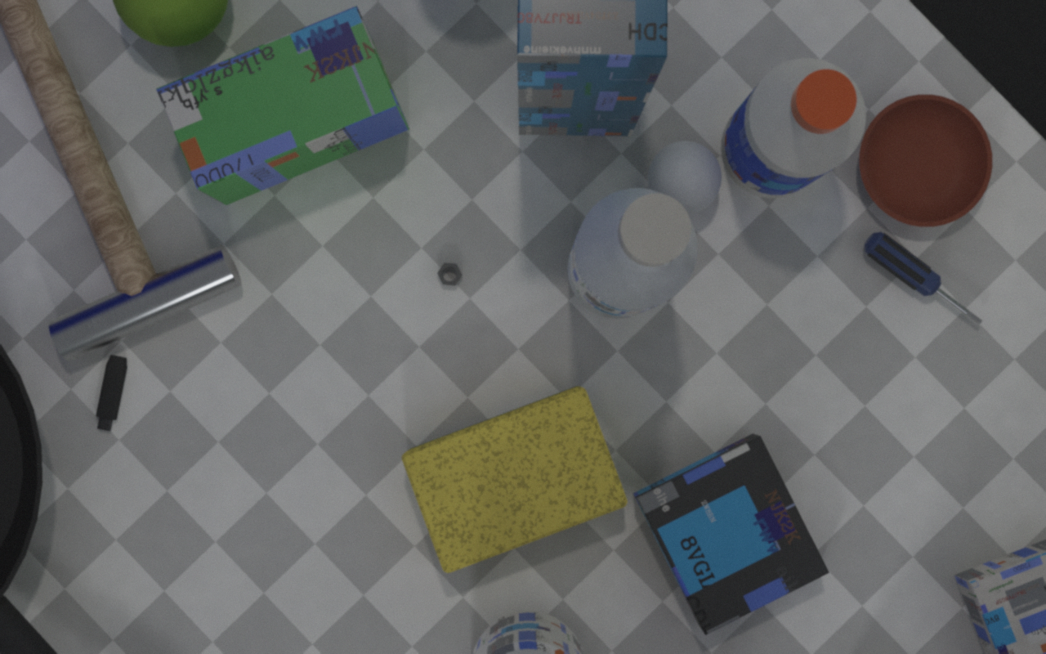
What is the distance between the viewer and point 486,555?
744mm

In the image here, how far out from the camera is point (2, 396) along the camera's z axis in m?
0.781

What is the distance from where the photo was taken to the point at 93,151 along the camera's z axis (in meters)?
0.768

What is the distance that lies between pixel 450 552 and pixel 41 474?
0.771 ft

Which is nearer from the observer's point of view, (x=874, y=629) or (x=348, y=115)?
(x=348, y=115)

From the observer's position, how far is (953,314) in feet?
2.576

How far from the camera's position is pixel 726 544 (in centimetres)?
75.3

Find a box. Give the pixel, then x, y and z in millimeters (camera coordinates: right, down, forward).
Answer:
(587,64), at (30, -121, 601)

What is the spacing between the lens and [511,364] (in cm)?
78.5

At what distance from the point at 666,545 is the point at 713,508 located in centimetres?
3.5

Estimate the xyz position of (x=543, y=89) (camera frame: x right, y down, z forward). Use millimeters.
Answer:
(10, -119, 658)

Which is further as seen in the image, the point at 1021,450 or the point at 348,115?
the point at 1021,450

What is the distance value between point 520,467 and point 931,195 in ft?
0.968

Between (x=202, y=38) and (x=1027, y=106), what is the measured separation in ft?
4.141

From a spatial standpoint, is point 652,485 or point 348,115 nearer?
point 348,115

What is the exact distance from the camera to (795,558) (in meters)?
0.752

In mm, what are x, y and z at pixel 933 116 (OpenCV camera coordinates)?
(245, -126, 782)

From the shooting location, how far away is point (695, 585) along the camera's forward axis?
0.752 m
